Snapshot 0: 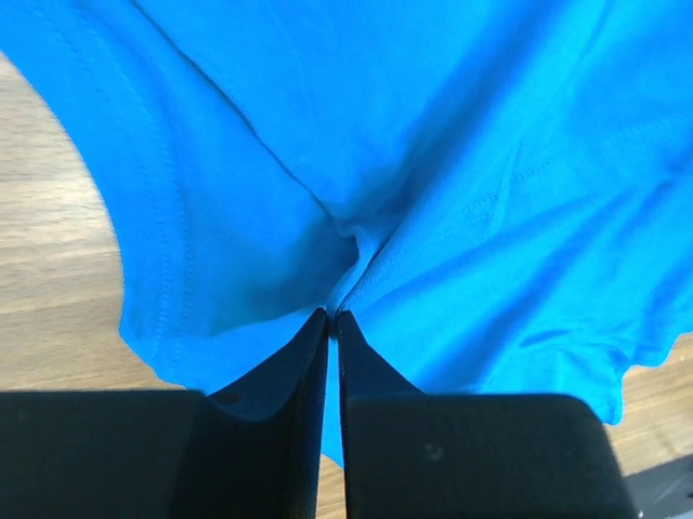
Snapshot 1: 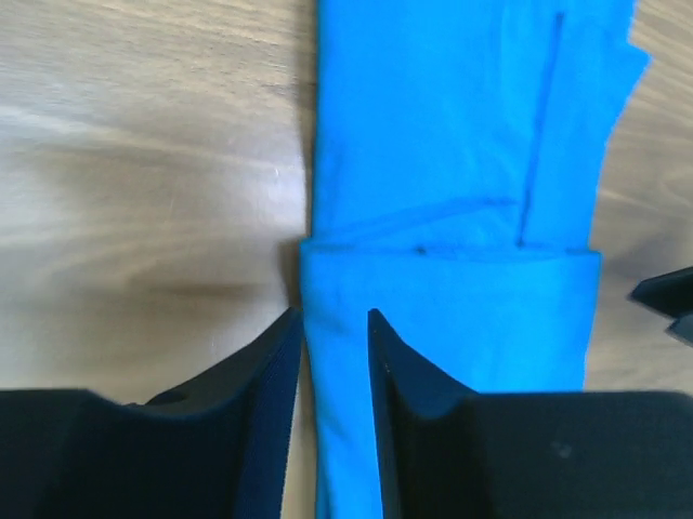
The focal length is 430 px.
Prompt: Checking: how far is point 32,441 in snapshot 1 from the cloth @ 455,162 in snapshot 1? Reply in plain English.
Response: roughly 20.1 cm

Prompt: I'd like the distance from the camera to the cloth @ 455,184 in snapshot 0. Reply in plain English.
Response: About 14.8 cm.

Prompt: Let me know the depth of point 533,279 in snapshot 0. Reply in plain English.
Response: I'd estimate 19.6 cm.

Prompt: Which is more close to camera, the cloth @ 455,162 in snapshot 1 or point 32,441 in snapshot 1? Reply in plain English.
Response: Point 32,441 in snapshot 1 is nearer.

